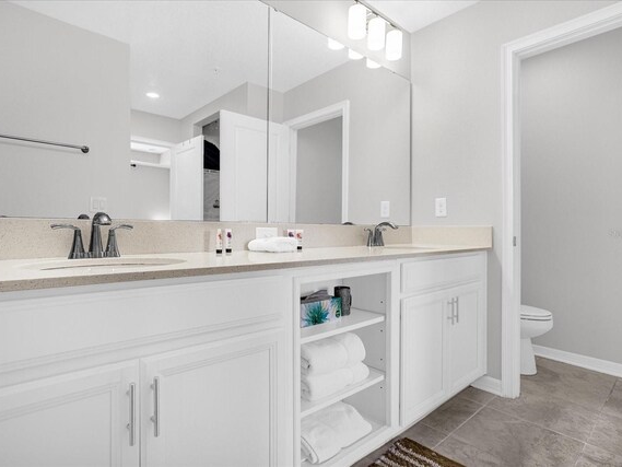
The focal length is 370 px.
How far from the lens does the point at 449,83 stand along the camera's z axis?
2.36 meters

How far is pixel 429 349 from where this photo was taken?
169 centimetres

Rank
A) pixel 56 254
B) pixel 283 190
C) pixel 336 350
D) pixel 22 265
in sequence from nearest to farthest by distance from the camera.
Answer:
1. pixel 22 265
2. pixel 56 254
3. pixel 336 350
4. pixel 283 190

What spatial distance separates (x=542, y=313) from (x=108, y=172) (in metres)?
2.58

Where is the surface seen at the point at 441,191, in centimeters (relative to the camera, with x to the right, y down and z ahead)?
(82, -26, 240)

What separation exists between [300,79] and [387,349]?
137 cm

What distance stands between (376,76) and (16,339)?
225 cm

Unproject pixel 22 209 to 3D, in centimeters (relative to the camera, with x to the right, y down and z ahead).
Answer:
(-90, -8, 114)

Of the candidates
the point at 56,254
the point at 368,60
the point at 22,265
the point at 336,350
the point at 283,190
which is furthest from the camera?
the point at 368,60

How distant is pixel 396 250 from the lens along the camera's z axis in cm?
171

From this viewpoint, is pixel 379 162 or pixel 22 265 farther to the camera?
pixel 379 162

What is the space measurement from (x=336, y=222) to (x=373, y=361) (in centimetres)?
80

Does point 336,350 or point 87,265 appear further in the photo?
point 336,350

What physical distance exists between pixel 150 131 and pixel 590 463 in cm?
215

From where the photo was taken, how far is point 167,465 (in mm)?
886

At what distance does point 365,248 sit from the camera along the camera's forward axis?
1931 mm

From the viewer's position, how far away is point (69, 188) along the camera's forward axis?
123 cm

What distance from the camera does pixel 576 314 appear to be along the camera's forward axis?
104 inches

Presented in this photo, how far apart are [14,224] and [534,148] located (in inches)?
124

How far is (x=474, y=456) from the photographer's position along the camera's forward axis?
60.2 inches

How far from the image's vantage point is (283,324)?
113 centimetres

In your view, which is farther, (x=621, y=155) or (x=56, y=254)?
(x=621, y=155)

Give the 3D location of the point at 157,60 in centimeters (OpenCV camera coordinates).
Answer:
(-59, -67, 142)
